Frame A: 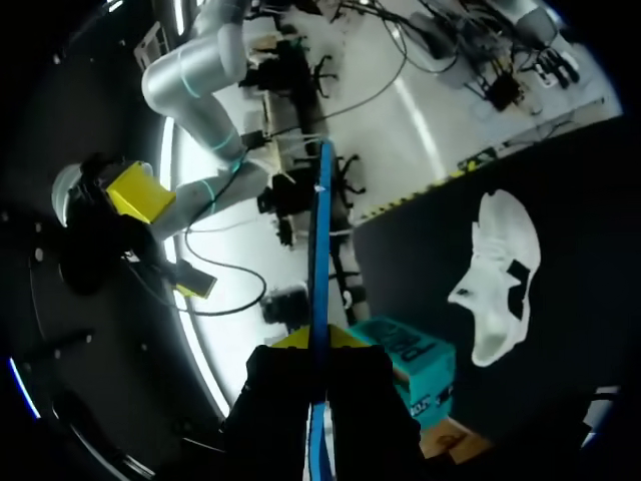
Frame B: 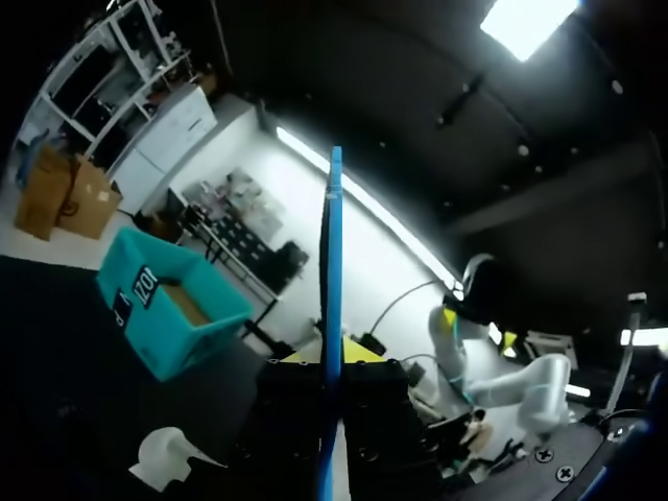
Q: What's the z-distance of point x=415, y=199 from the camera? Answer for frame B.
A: Around 3.14 m.
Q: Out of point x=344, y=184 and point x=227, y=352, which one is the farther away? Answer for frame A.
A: Point x=227, y=352.
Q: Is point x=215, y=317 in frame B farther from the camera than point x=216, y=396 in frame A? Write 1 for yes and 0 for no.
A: 0
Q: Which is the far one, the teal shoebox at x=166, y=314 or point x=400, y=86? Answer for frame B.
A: Point x=400, y=86.
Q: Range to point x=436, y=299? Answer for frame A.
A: Around 0.48 m.
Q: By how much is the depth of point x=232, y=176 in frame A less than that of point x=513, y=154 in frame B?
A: 1.06 m.
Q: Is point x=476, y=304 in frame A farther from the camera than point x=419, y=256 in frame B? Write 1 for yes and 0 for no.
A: 0
